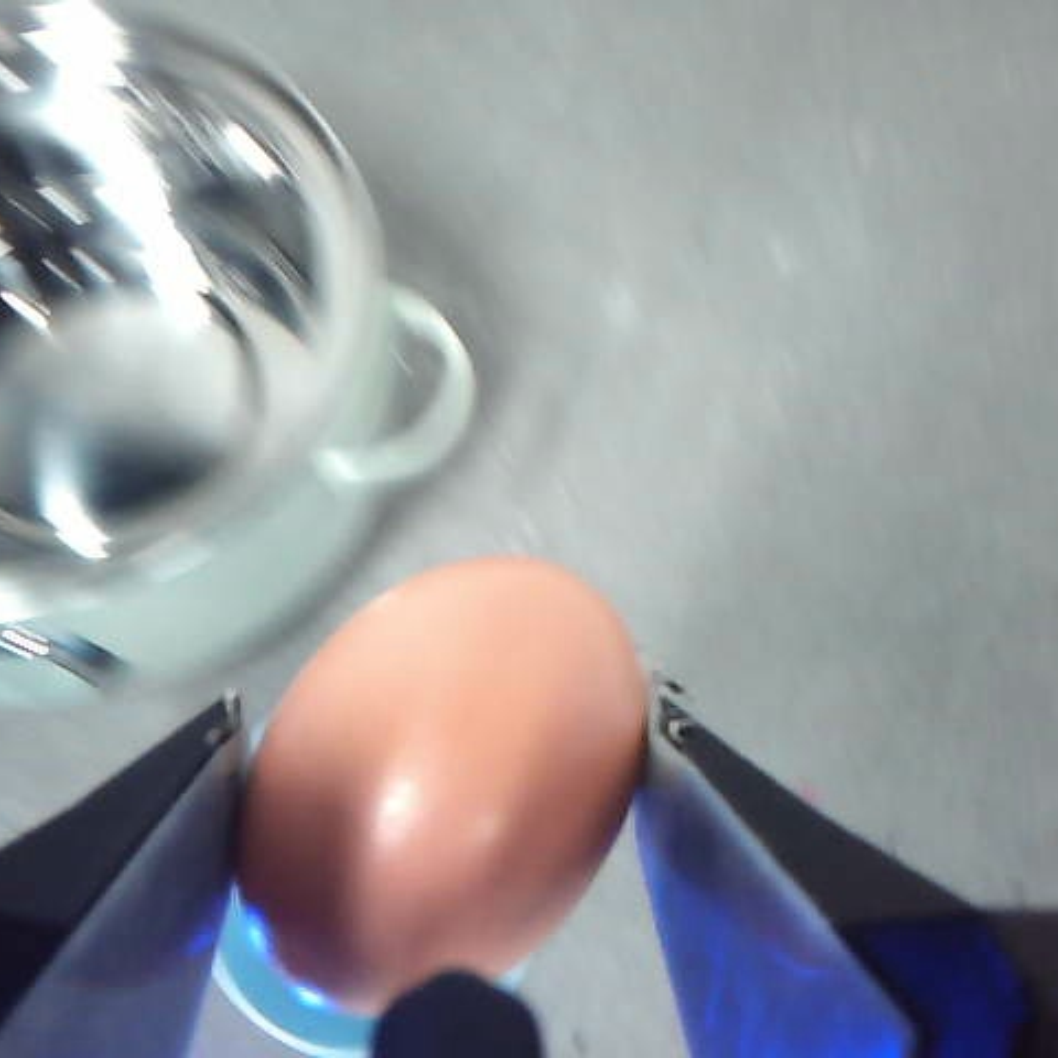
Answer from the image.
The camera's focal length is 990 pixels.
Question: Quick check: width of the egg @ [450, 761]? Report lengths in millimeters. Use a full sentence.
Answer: To fit around the egg @ [450, 761], the fingers should spread 41 millimeters.

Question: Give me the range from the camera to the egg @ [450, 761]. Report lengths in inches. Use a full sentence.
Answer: From where the picture was taken, the egg @ [450, 761] is about 4.1 inches away.

